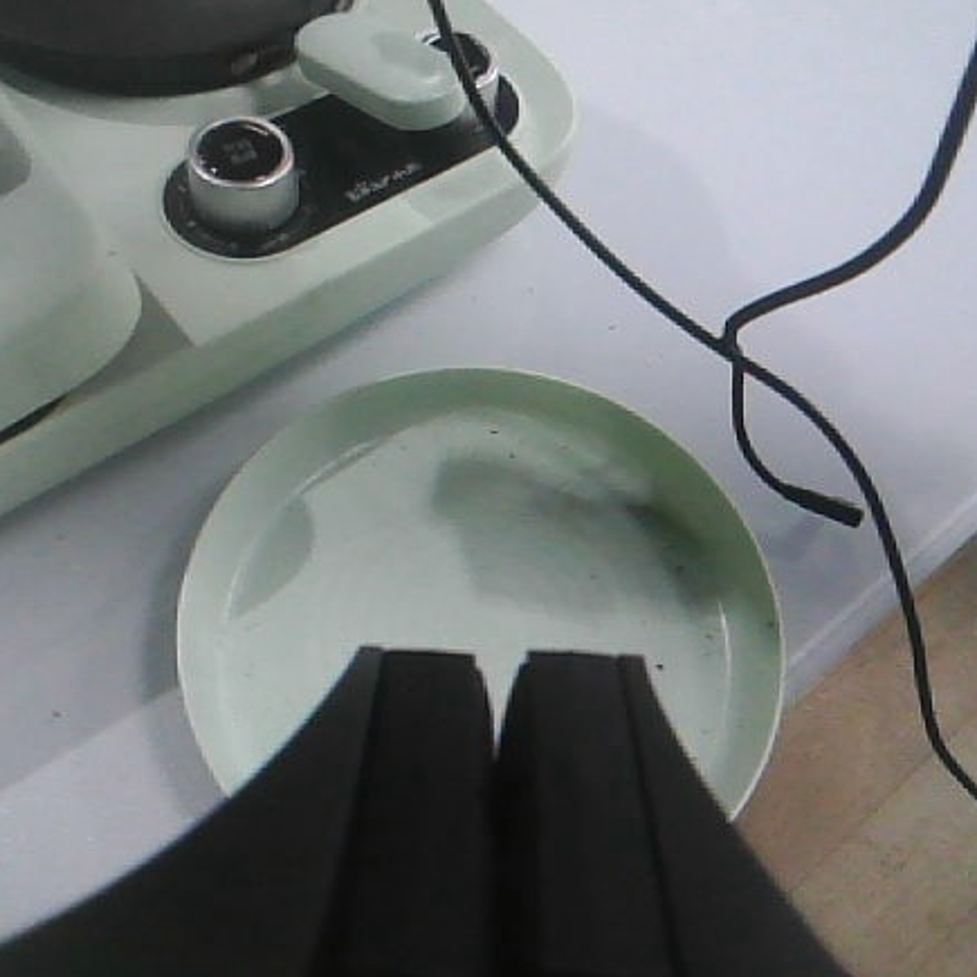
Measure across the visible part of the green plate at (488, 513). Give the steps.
Physical span ≈ 18.4 cm
Edges: (187, 572), (773, 596)
Span in the image = sqrt((773 - 187)^2 + (596 - 572)^2) = 586 px
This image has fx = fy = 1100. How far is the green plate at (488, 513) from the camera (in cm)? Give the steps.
Depth = focal length * physical span / span in the image = 1100 * 18.4 / 586 = 34.5 cm
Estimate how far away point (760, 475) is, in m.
0.403
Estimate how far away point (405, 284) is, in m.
0.386
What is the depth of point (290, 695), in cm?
33.4
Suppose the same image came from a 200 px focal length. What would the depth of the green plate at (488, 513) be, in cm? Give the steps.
Depth = focal length * physical span / span in the image = 200 * 18.4 / 586 = 6.3 cm
